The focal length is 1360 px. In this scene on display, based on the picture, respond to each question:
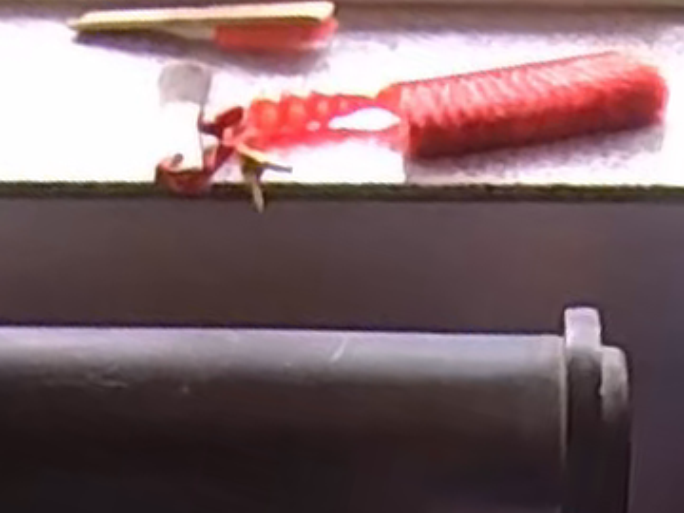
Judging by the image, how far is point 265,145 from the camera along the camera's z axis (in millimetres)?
946

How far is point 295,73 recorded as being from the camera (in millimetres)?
1040

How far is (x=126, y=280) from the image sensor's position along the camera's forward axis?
1.126 m

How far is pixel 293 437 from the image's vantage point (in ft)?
2.766

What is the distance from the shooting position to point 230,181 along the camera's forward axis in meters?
0.917

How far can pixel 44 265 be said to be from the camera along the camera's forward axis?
1.108 meters

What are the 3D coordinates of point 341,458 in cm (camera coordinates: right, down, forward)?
(0.0, 12.5, 84.8)

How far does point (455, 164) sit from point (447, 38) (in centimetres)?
17.1

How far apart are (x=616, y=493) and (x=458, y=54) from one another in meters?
0.399

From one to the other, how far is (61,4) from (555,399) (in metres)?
0.559

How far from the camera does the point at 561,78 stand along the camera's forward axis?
3.055 ft

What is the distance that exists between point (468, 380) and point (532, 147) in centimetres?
20.5

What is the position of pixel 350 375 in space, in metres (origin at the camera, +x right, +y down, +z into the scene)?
(0.006, 0.072, 0.832)

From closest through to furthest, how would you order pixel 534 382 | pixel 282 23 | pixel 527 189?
pixel 534 382 < pixel 527 189 < pixel 282 23

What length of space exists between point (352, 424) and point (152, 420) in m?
0.120

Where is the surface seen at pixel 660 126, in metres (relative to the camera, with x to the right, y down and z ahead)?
(0.227, -0.093, 0.955)

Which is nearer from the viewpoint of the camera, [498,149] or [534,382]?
[534,382]

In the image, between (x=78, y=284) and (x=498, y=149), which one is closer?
(x=498, y=149)

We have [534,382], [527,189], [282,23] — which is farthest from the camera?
[282,23]

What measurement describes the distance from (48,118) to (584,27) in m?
0.430

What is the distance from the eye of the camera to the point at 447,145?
3.046 feet

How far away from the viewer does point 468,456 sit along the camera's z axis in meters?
0.830

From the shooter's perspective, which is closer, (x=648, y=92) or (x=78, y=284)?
(x=648, y=92)
